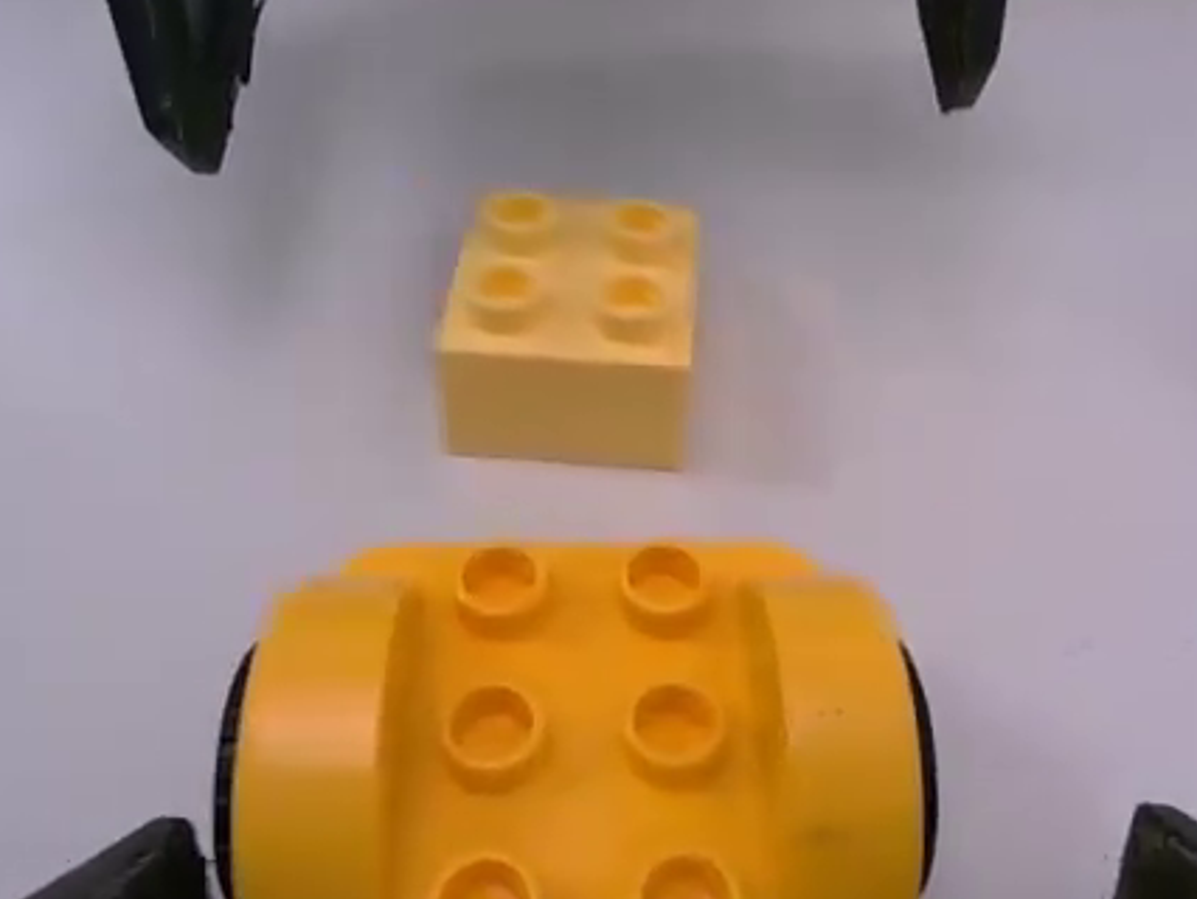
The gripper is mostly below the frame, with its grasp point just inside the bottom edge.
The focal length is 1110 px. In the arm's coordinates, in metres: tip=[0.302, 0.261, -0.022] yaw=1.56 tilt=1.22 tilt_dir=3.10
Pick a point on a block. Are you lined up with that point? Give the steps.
Block: pixel (563, 344)
Where the gripper would land if it went straight down: (665, 874)
Gap right in the picture ≈ -0.012 m
Gap up in the picture ≈ 0.069 m
Picture right, in the arm's axes = (cos(yaw), sin(yaw)) = (cos(1.56), sin(1.56)) = (0.011, 1.000)
Picture up, in the arm's axes = (-sin(yaw), cos(yaw)) = (-1.000, 0.011)
Move = gap right * picture right + gap up * picture up = -0.012 * (0.011, 1.000) + 0.069 * (-1.000, 0.011) = (-0.069, -0.011) m
Target = tip + move = (0.302, 0.261) + (-0.069, -0.011) = (0.233, 0.250) m
Length of the move = sqrt((-0.069)^2 + (-0.011)^2) = 0.070 m
Lined up (within 0.02 m)? 0.070 >= 0.02, so no
